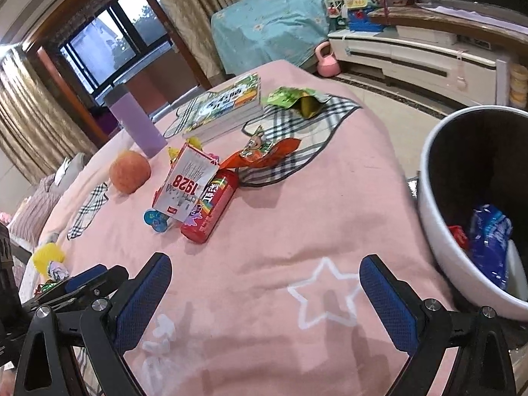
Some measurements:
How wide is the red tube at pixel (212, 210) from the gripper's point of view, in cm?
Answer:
roughly 2.8 centimetres
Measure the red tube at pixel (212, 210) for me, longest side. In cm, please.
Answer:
9.3 centimetres.
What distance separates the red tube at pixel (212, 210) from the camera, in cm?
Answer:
24.4 centimetres from the camera.
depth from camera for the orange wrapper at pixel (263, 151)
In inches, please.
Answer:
Maybe 10.1 inches.
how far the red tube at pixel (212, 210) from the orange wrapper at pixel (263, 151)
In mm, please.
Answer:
I get 85 millimetres.
